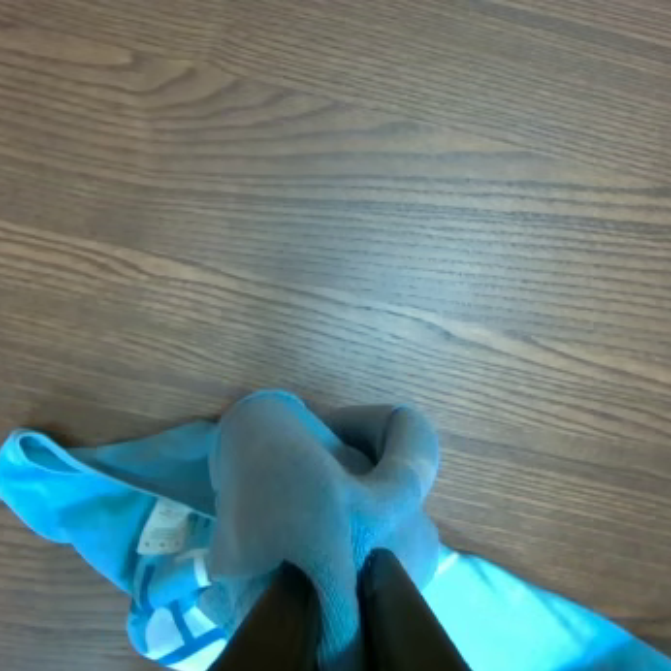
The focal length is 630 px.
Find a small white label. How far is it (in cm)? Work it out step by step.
Pixel: (165, 530)
Opposite edges: (159, 552), (174, 500)
Size in the image = √((174 - 159)² + (552 - 500)²) = 54 px
Actual size ≈ 3.3 cm
Distance = focal length × actual size / size in the image = 630 × 3.3 / 54 = 38.5 cm
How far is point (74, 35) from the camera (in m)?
0.389
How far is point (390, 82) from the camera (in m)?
0.406
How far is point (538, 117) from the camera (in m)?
0.415
